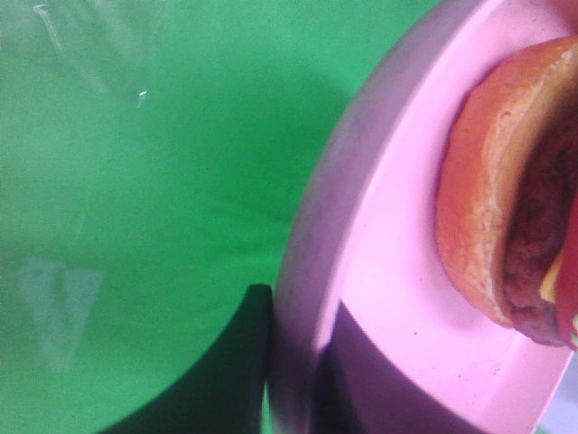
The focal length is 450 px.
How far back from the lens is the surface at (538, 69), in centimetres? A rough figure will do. 13 centimetres
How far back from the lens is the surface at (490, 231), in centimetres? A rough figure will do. 13 centimetres
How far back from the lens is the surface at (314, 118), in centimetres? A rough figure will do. 29 centimetres
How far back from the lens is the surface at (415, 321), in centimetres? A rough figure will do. 15 centimetres
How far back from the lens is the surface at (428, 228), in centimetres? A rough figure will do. 15 centimetres
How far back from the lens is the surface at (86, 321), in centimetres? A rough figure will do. 23 centimetres
